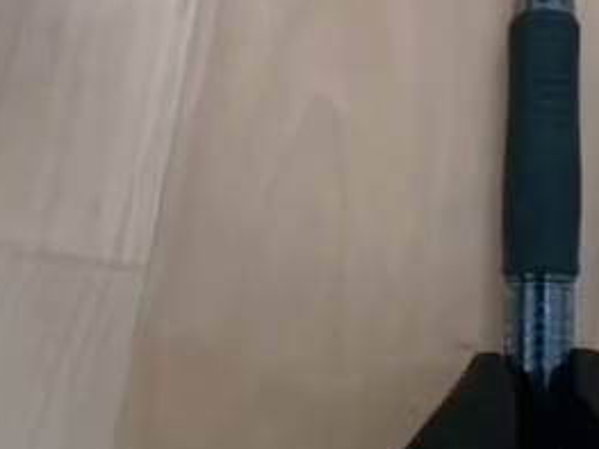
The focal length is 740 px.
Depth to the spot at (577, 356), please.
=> About 9.5 cm.
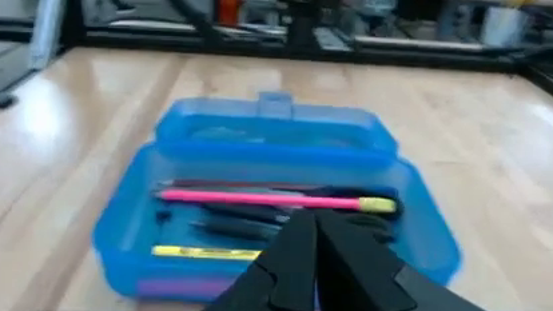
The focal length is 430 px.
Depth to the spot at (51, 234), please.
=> About 29.7 cm.
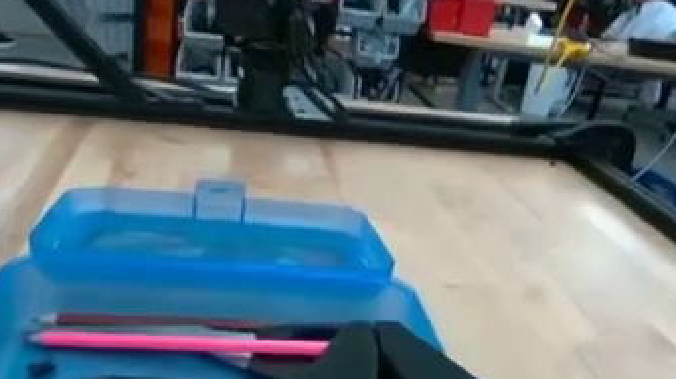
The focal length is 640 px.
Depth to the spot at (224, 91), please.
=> About 74.0 cm.
